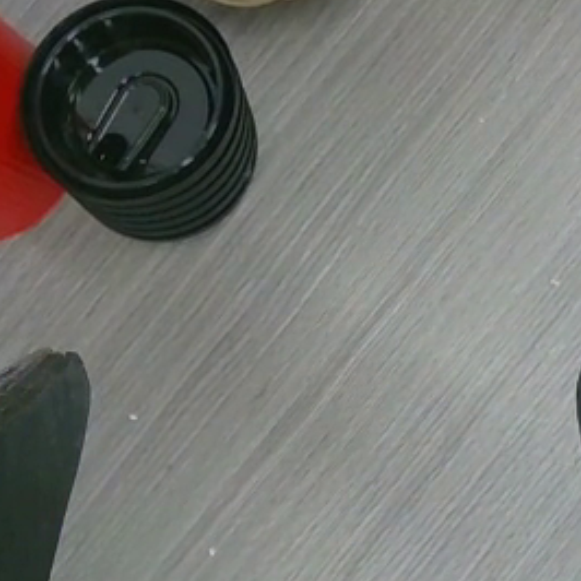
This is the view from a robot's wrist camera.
How wide is the black lid from the gripper's point of view?
103 mm
